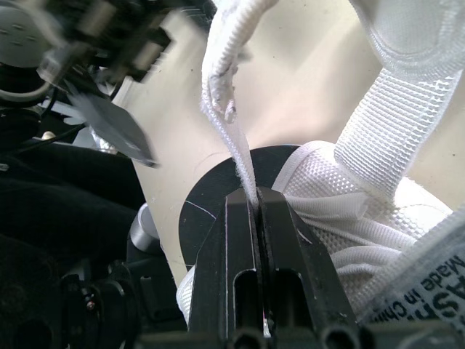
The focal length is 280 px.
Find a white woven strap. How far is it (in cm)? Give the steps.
Pixel: (399, 112)
Endpoints: (362, 99), (426, 137)
Apparent size = sqrt((426 - 362)^2 + (137 - 99)^2) = 74 px
True size ≈ 2.6 cm
Distance from the camera = focal length * true size / apparent size = 280 * 2.6 / 74 = 9.8 cm
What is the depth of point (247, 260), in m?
0.062
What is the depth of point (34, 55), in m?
0.219
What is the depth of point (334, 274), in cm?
6.2
